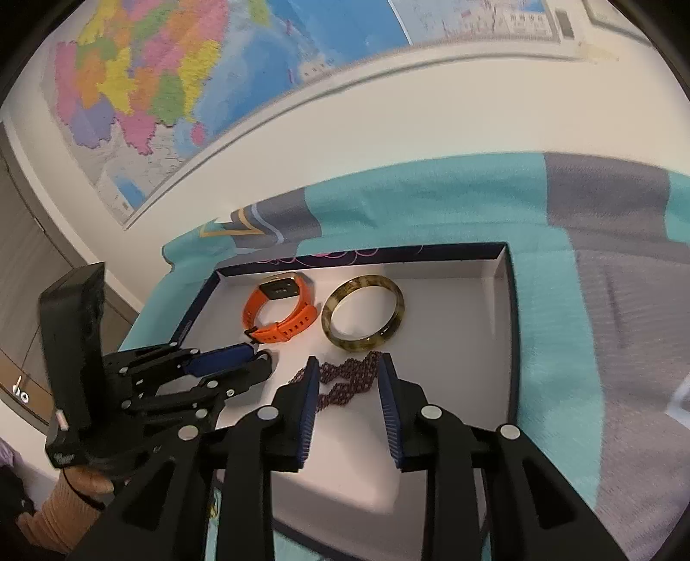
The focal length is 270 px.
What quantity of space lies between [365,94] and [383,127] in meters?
0.038

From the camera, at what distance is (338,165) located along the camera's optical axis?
0.854ft

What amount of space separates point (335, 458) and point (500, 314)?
13.3cm

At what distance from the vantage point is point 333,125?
223 mm

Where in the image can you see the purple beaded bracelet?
[347,386]

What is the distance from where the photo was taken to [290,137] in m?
0.246

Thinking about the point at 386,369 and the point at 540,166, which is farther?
the point at 540,166

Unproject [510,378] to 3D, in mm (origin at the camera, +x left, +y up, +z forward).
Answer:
(-78, -38, 105)

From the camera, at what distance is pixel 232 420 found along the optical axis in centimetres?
17.7

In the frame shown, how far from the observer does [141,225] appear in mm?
491

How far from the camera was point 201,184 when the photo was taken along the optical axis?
0.336m

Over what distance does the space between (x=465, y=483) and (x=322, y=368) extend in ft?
0.442

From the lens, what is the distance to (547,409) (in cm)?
10.0

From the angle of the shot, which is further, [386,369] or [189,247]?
[189,247]

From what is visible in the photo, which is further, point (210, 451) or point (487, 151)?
point (487, 151)

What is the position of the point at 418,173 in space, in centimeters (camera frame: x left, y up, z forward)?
(-6.8, 11.8, 22.4)

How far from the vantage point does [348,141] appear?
0.234 meters

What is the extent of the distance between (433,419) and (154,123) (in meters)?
0.466
